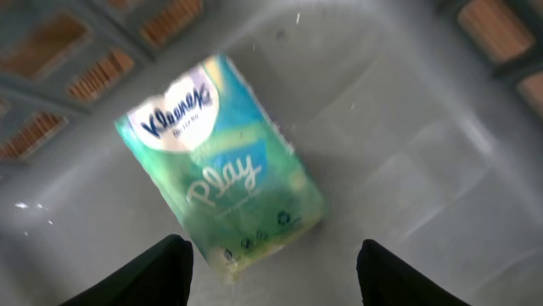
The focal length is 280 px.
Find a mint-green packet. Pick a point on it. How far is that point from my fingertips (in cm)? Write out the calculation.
Where the fingertips would meet: pixel (270, 251), depth ≈ 9.5 cm
Mint-green packet: pixel (212, 151), depth ≈ 9.9 cm
Forward = object depth - fingertip depth = 9.9 - 9.5 = 0.4 cm
Right of the fingertips ≈ -2.1 cm
Down from the fingertips ≈ -3.4 cm
Distance = √(forward² + right² + down²) = √(0.4² + (-2.1)² + (-3.4)²) = 4.0 cm
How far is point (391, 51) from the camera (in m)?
0.127
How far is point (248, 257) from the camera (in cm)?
9.9
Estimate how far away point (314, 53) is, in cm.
12.9
